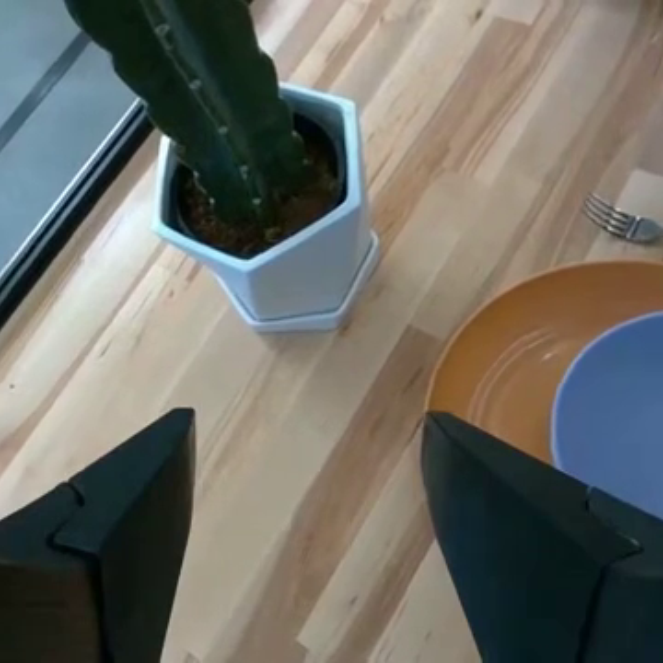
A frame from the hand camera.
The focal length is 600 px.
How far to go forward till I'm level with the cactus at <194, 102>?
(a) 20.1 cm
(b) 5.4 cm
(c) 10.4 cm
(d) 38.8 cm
a
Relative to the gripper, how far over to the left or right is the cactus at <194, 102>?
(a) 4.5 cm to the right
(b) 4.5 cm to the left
b
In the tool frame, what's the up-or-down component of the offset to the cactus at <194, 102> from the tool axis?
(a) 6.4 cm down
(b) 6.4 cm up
b
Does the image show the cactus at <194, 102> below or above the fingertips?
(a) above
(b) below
a
